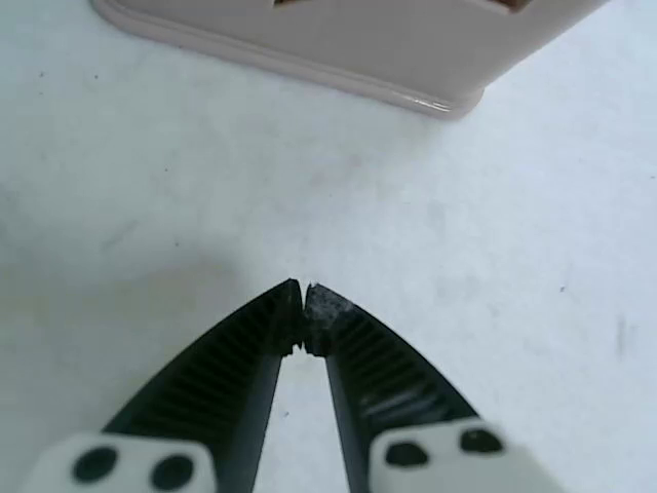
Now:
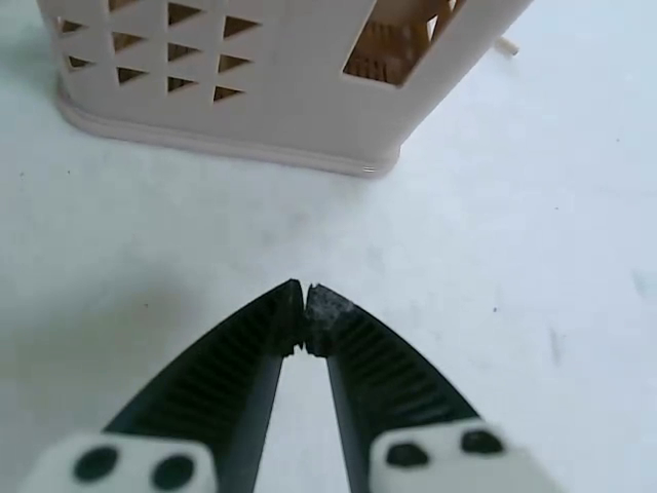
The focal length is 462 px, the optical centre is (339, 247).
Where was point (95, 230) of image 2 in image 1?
[125, 152]
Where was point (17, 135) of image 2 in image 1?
[40, 24]
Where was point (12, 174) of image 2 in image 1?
[33, 73]
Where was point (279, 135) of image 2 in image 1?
[346, 56]
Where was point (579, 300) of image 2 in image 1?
out of view
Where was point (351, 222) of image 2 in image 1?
[415, 171]
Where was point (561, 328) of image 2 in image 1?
[630, 317]
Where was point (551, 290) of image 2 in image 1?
[629, 273]
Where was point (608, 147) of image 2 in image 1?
out of view
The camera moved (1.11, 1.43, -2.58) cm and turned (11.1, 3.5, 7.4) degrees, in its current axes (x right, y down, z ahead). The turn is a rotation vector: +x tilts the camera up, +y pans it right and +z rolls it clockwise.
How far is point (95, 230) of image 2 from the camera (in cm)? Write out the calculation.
In image 1: (125, 152)
Lens distortion: small
Corrected for the turn = (125, 152) rotated by (-11.1, -3.5, -7.4) degrees = (88, 272)
Disparity in y = 272 - 230 = 42 px
Pixels from centre = 272 - 247 = 25 px
Depth = (focal length * move down - pixels from centre * move ahead) / disparity = (462 * 1.43 - 25 * (-2.58)) / 42 = (660.66 - (-64.5)) / 42 = 725.16 / 42 = 17.3 cm
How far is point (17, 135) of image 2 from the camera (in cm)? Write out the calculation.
In image 1: (40, 24)
Lens distortion: small
Corrected for the turn = (40, 24) rotated by (-11.1, -3.5, -7.4) degrees = (-1, 159)
Disparity in y = 159 - 135 = 24 px
Pixels from centre = 159 - 247 = -88 px
Depth = (focal length * move down - pixels from centre * move ahead) / disparity = (462 * 1.43 - (-88) * (-2.58)) / 24 = (660.66 - 227.04) / 24 = 433.62 / 24 = 18.1 cm
